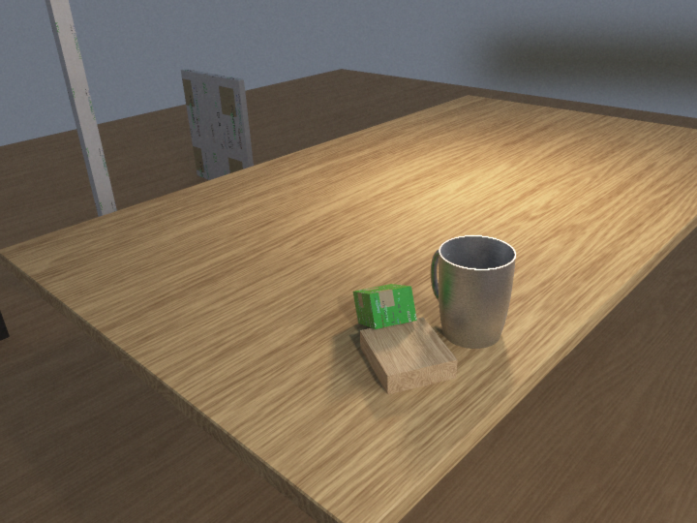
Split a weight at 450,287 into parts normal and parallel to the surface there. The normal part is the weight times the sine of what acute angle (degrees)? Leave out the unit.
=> 1
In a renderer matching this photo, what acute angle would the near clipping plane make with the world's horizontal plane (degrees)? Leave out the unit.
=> 62
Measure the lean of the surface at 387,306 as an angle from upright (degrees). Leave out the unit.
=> 26
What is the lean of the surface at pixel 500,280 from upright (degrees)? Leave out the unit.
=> 1
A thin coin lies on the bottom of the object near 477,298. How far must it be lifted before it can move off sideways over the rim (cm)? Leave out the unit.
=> 11.7
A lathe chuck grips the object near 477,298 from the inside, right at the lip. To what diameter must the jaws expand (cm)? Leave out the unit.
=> 9.4
